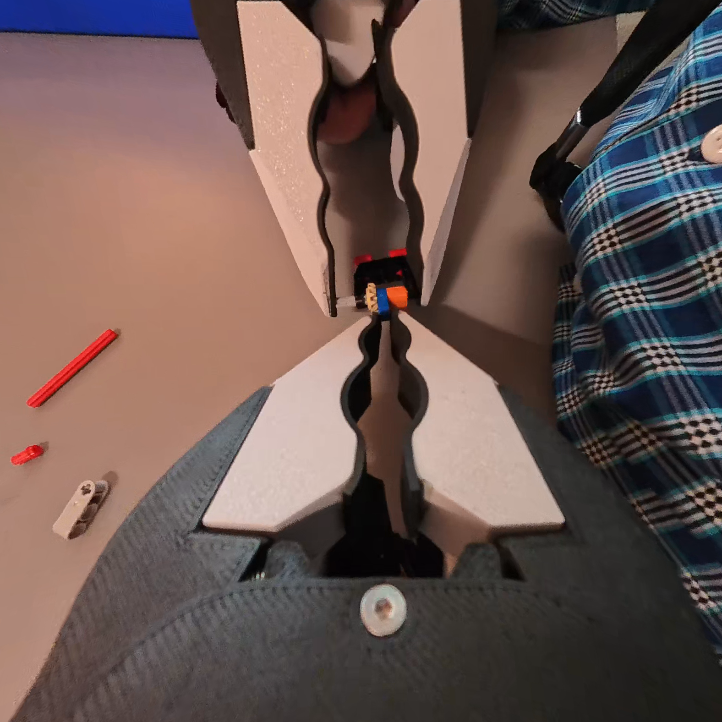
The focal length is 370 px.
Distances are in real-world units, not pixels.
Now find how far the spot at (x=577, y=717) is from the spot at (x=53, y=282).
26.4cm

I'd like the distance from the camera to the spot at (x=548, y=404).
15.4cm

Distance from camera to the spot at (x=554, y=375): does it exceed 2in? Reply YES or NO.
YES

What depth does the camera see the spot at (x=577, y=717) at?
4.0cm

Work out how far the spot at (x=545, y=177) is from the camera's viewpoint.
15.3cm

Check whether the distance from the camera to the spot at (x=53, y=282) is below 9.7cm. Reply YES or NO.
NO

